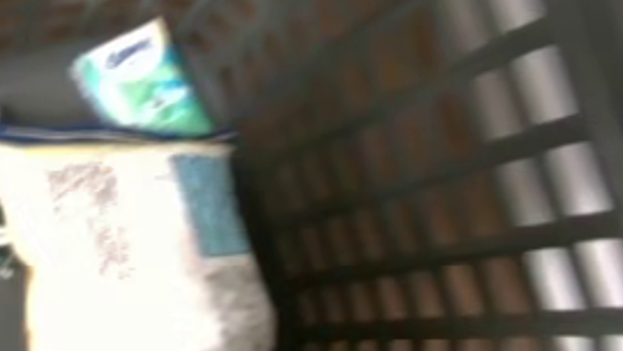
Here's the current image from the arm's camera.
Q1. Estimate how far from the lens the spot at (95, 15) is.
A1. From the viewpoint of this photo, the spot at (95, 15) is 37.6 centimetres away.

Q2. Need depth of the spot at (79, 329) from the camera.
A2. The z-distance from the camera to the spot at (79, 329) is 32.3 centimetres.

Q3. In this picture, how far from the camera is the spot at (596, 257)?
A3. The camera is separated from the spot at (596, 257) by 28.0 centimetres.

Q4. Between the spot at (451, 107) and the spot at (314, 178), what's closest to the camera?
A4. In the depth comparison of the spot at (451, 107) and the spot at (314, 178), the closer one is the spot at (451, 107).

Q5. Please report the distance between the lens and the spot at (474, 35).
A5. The camera is separated from the spot at (474, 35) by 29.8 centimetres.

